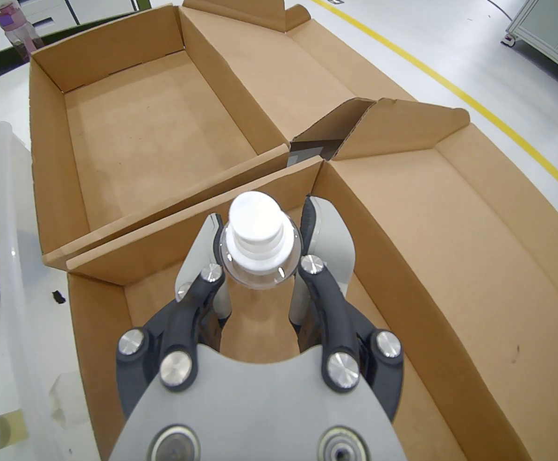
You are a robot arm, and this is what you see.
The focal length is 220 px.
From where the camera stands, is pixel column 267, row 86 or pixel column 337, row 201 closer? Pixel column 337, row 201
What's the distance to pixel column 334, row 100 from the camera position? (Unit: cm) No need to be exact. 29 cm
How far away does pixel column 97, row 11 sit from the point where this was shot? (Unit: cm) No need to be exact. 118 cm
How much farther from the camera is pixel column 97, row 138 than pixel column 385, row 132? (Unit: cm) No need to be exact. 7 cm
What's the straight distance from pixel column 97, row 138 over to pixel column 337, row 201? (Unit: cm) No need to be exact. 32 cm
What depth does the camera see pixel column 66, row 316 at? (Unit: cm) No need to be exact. 15 cm
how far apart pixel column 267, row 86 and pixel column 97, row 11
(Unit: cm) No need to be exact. 197 cm
